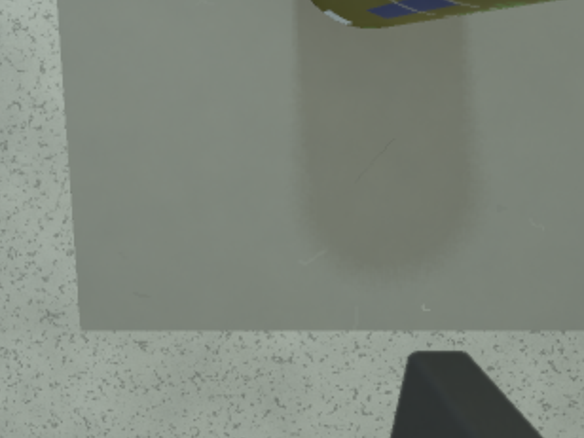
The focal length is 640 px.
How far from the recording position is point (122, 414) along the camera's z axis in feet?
0.843

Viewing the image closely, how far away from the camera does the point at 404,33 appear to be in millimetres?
238

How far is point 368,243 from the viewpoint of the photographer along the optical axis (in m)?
0.255

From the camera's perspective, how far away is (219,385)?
0.853 feet
